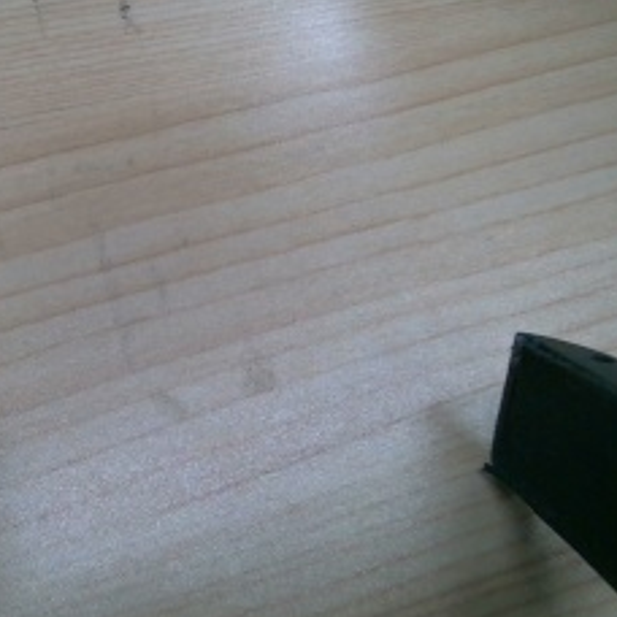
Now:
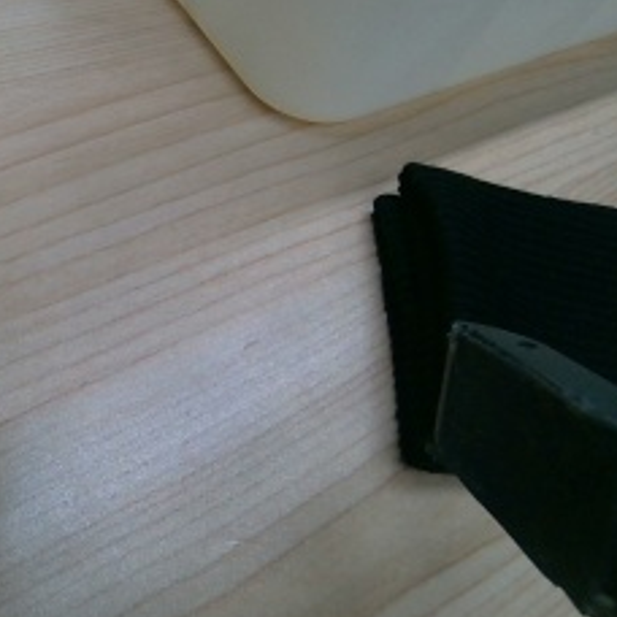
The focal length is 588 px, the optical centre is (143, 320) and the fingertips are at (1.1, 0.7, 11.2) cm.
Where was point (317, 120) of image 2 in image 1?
out of view
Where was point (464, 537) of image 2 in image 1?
out of view
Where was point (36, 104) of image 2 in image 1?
[426, 41]
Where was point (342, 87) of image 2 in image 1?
out of view
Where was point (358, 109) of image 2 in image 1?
out of view
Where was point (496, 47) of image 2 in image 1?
out of view
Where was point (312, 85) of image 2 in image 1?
out of view
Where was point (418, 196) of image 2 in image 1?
out of view
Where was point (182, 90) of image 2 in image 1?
[603, 34]
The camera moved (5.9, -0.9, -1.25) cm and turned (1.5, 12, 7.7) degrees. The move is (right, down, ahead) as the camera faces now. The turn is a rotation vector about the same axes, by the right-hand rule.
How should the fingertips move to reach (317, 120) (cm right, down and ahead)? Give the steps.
In image 1: out of view, so can't triangulate
Depth by eye ~ 17.0 cm
Right of the camera = (x - centre x) * depth / focal length = (317 - 143) * 17.0 / 588 = 5.0 cm
Down from the camera = (y - centre y) * depth / focal length = (120 - 320) * 17.0 / 588 = -5.8 cm
Offset = (right, down, depth) - fingertips = (5.0, -5.8, 17.0) - (1.1, 0.7, 11.2) = (3.9, -6.5, 5.8) cm
Would the fingertips close on that exact spot? no
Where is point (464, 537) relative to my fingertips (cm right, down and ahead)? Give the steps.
In image 1: out of view, so can't triangulate
Depth by eye ~ 11.9 cm
Right of the camera = (x - centre x) * depth / focal length = (464 - 143) * 11.9 / 588 = 6.5 cm
Down from the camera = (y - centre y) * depth / focal length = (537 - 320) * 11.9 / 588 = 4.4 cm
Offset = (right, down, depth) - fingertips = (6.5, 4.4, 11.9) - (1.1, 0.7, 11.2) = (5.4, 3.7, 0.7) cm
Would the fingertips close on that exact spot? no
